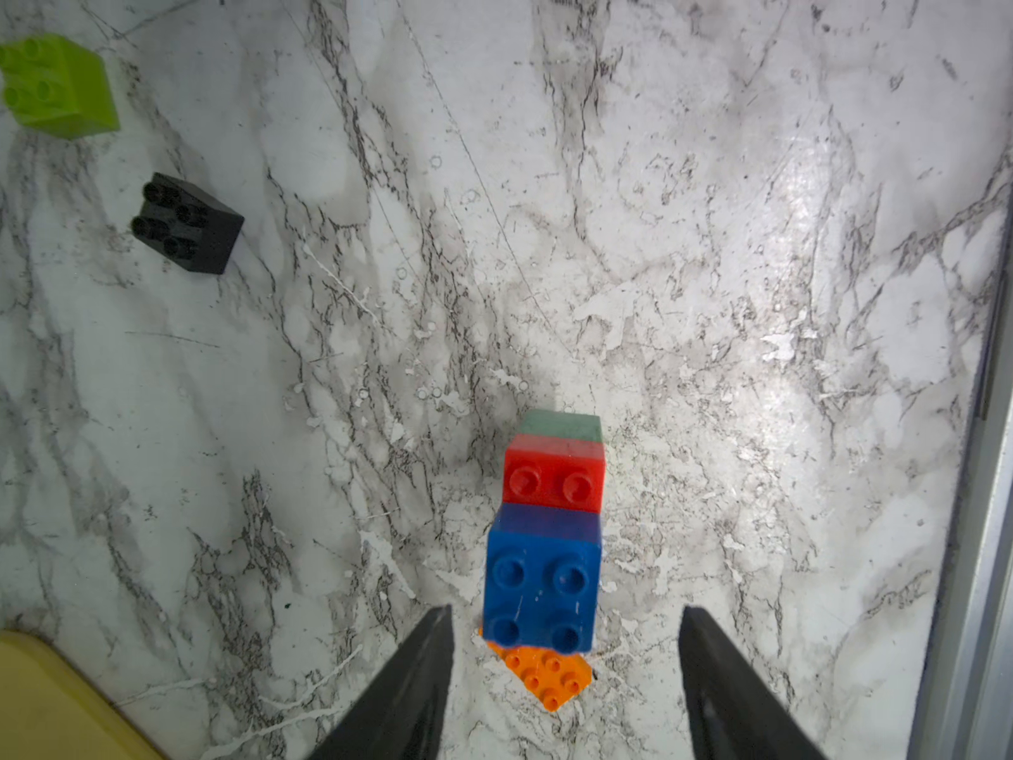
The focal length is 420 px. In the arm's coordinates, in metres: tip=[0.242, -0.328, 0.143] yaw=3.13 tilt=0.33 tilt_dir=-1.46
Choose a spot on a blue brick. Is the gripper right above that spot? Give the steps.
Blue brick: at (542, 547)
Going straight down, the gripper lands at: (562, 576)
Error right in the image ~ -0.005 m
Error up in the image ~ 0.006 m
Image right, in the arm's axes = (cos(yaw), sin(yaw)) = (cos(3.13), sin(3.13)) = (-1.000, 0.012)
Image up, in the arm's axes = (-sin(yaw), cos(yaw)) = (-0.012, -1.000)
Move = error right * image right + error up * image up = -0.005 * (-1.000, 0.012) + 0.006 * (-0.012, -1.000) = (0.005, -0.006) m
New position = tip + move = (0.242, -0.328) + (0.005, -0.006) = (0.247, -0.334) m
Distance to move = sqrt(0.005**2 + (-0.006)**2) = 0.008 m
Lined up (within 0.02 m)? 0.008 < 0.02, so yes
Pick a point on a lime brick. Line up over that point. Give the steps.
Lime brick: at (57, 88)
Going straight down, the gripper lands at: (562, 576)
Error right in the image ~ -0.222 m
Error up in the image ~ 0.157 m
Image right, in the arm's axes = (cos(yaw), sin(yaw)) = (cos(3.13), sin(3.13)) = (-1.000, 0.012)
Image up, in the arm's axes = (-sin(yaw), cos(yaw)) = (-0.012, -1.000)
Move = error right * image right + error up * image up = -0.222 * (-1.000, 0.012) + 0.157 * (-0.012, -1.000) = (0.220, -0.160) m
New position = tip + move = (0.242, -0.328) + (0.220, -0.160) = (0.462, -0.488) m
Distance to move = sqrt(0.220**2 + (-0.160)**2) = 0.272 m
Already lined up (within 0.02 m)? 0.272 >= 0.02, so no
